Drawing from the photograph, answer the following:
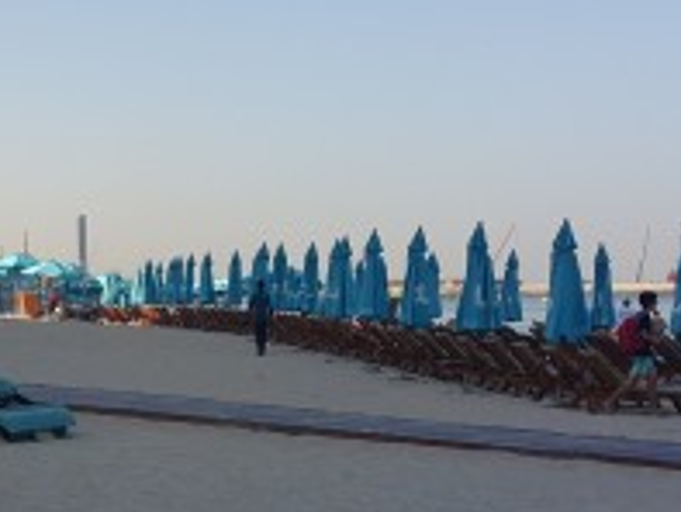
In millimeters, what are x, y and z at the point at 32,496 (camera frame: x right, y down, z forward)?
(-1830, 1441, 10168)

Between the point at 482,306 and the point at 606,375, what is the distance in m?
8.52

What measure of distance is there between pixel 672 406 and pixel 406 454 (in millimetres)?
6485

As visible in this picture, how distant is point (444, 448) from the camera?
1392 cm

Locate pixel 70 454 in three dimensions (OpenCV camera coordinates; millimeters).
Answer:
(-1990, 1478, 12648)

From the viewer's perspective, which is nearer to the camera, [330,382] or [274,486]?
[274,486]

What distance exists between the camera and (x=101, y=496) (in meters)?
10.3

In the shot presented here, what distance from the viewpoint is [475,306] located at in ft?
87.6

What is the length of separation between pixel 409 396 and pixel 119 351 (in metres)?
11.4

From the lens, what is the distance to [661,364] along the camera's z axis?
22085 mm

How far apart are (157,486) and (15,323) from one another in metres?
41.8

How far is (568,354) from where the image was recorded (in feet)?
62.5

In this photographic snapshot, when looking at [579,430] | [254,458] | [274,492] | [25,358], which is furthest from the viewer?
[25,358]

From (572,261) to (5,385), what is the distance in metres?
11.0

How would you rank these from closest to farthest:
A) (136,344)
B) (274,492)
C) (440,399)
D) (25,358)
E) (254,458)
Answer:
(274,492) < (254,458) < (440,399) < (25,358) < (136,344)

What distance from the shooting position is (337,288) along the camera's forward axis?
111ft

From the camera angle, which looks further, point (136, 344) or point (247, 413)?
point (136, 344)

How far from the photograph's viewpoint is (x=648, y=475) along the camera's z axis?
1237 cm

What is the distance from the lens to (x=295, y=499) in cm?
1038

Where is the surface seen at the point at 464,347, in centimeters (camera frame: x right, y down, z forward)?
(152, 114, 2186)

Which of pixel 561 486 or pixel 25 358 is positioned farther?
pixel 25 358

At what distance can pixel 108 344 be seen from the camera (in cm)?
3423

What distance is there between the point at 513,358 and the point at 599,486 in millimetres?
8657
